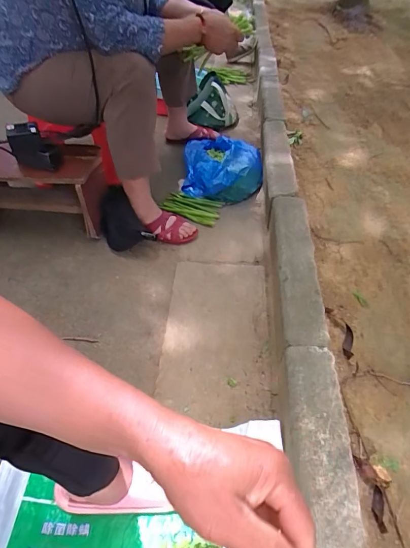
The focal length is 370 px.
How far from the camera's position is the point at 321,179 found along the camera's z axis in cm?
130.0

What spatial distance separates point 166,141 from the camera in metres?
1.62

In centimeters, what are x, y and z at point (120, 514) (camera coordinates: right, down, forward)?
(-14.6, 41.4, 63.0)

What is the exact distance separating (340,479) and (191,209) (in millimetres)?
891

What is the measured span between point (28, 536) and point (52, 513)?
43mm

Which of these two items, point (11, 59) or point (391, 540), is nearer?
point (391, 540)

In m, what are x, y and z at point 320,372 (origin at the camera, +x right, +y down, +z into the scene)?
(0.215, 0.182, 0.678)

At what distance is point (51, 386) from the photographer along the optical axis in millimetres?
249

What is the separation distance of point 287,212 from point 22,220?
2.633 ft

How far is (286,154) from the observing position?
1.25m

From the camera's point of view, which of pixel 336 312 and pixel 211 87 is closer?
pixel 336 312

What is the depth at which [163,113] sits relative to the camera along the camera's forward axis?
168.2 cm

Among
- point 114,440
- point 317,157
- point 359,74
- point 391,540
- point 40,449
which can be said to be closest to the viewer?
point 114,440

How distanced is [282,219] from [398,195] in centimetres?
50.2

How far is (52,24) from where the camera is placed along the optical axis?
35.27 inches

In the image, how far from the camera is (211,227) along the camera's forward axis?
1170mm

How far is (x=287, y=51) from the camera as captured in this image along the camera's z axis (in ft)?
7.33

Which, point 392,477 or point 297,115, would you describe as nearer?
point 392,477

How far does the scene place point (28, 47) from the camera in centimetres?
93.8

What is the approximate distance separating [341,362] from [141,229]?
61.9 cm

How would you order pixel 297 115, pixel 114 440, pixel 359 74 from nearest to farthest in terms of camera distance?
pixel 114 440
pixel 297 115
pixel 359 74

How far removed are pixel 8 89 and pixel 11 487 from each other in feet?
3.20

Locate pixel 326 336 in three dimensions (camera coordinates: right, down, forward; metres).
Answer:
(0.245, 0.125, 0.735)
